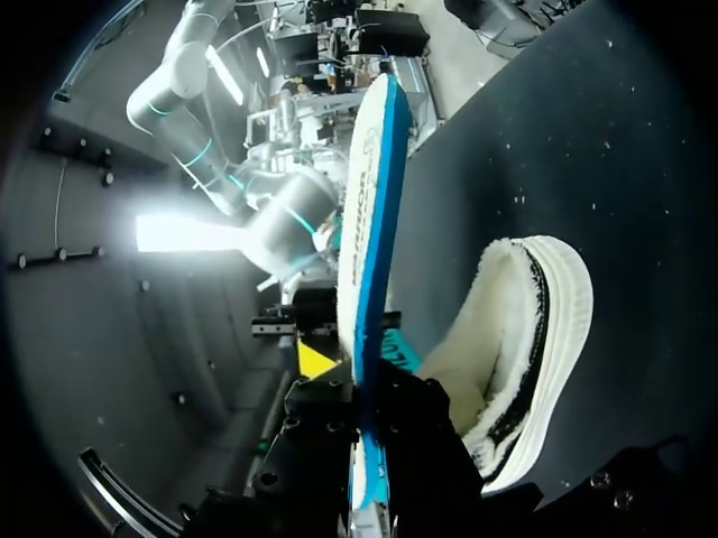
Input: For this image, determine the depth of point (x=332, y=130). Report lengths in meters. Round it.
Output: Maybe 3.04 meters.
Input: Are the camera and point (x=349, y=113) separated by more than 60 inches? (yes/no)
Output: yes
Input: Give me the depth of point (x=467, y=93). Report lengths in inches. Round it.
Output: It's roughly 40 inches from the lens.
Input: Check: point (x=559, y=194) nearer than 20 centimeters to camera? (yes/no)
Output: yes
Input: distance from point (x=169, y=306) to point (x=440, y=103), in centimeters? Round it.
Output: Looks like 348 centimeters.
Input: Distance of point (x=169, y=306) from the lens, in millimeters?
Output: About 2160 millimeters.
